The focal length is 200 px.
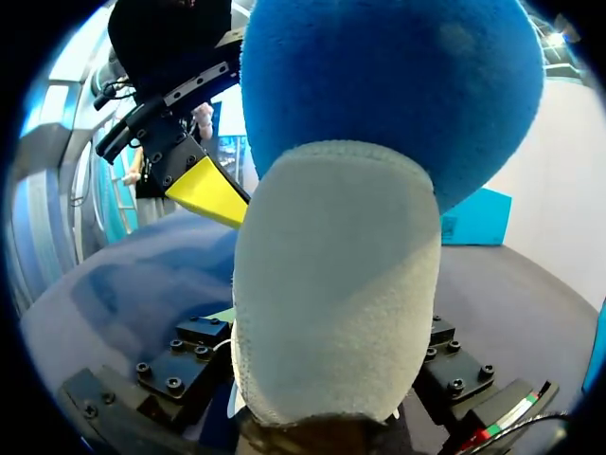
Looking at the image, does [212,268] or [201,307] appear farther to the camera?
[212,268]

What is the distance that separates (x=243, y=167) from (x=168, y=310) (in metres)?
2.13

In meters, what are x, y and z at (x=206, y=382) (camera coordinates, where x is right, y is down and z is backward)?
(-0.039, 0.053, -0.048)

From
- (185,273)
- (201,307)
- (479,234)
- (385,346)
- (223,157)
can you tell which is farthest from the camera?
(223,157)

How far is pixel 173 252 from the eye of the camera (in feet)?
0.81

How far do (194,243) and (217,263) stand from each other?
9.1cm

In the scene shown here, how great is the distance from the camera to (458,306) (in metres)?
0.17

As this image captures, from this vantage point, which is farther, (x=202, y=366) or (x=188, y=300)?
(x=188, y=300)

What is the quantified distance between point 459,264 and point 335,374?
333 millimetres

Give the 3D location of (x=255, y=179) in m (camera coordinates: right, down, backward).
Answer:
(-0.671, -0.587, -2.068)

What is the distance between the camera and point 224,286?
0.625ft

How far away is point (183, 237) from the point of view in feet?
1.00

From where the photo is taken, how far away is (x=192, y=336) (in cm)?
6.4

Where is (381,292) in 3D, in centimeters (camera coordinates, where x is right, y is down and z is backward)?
(1.5, 1.4, -4.4)

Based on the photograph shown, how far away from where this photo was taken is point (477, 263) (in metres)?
0.28

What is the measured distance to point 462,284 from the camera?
213 millimetres

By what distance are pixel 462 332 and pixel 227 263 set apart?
0.914 feet

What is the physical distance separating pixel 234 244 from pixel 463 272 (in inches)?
14.54

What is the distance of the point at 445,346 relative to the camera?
64 millimetres

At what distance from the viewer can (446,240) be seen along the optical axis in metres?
0.36

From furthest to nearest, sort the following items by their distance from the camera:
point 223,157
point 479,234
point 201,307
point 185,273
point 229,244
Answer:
point 223,157 → point 479,234 → point 229,244 → point 185,273 → point 201,307

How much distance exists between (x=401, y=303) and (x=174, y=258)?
0.29 meters

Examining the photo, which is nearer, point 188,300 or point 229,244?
point 188,300
